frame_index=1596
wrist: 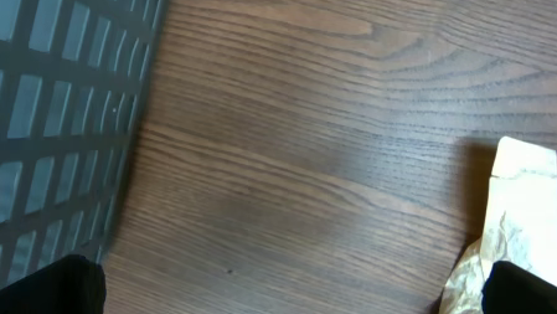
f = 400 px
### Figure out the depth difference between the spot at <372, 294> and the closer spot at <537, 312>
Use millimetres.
241 millimeters

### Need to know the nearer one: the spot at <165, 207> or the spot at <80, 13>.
the spot at <80, 13>

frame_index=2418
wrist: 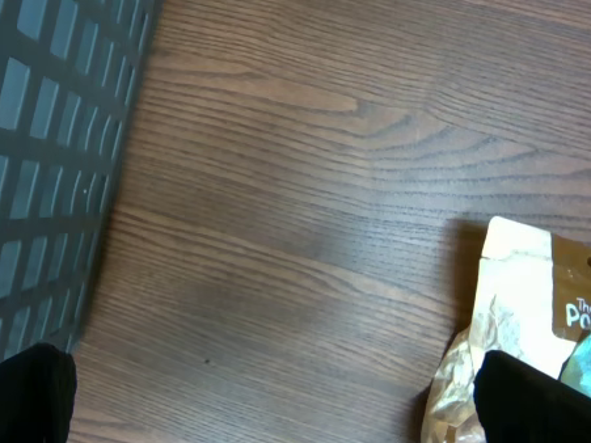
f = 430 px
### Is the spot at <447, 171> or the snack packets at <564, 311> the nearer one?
the snack packets at <564, 311>

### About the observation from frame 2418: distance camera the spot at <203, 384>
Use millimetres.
319 millimeters

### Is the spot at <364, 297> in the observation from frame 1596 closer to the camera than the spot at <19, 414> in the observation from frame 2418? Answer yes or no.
no

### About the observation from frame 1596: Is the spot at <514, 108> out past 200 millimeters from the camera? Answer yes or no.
yes

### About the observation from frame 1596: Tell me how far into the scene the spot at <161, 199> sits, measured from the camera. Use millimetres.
329 millimeters

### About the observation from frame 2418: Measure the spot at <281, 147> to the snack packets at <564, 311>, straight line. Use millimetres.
209 millimeters

